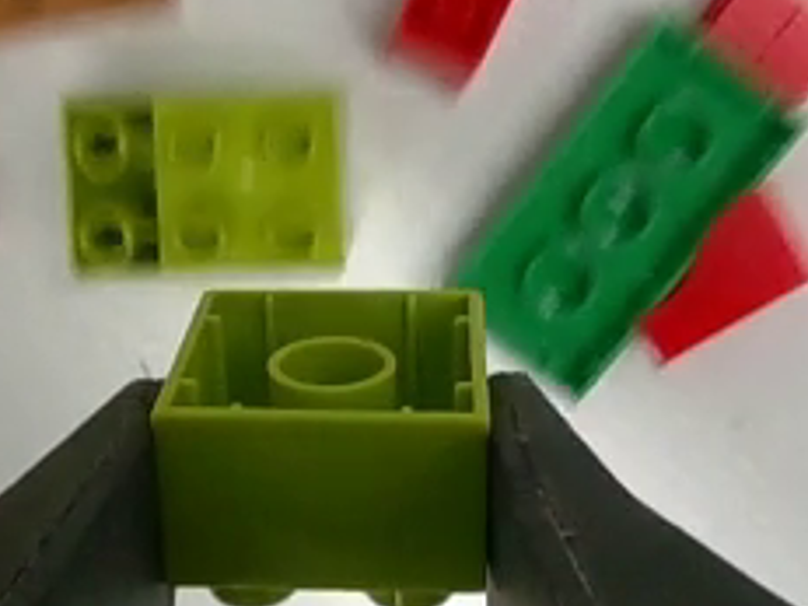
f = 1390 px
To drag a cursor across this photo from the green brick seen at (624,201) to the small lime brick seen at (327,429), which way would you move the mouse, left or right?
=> left
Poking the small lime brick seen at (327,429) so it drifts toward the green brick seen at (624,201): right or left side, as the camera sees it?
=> left
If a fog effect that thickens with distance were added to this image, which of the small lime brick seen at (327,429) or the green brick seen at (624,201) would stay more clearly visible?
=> the small lime brick
